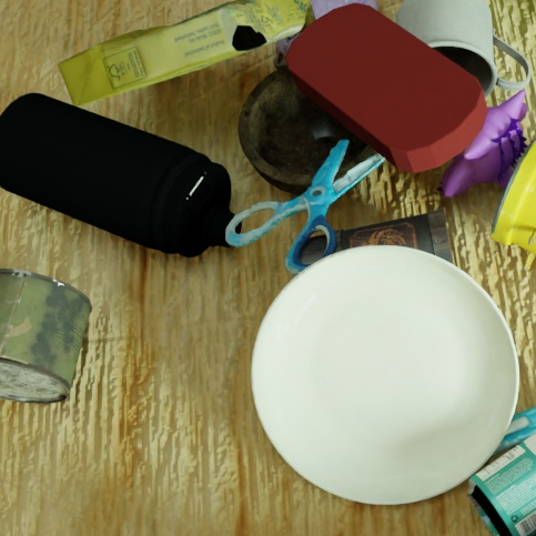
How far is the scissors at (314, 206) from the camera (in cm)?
74.3
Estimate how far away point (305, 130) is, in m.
0.80
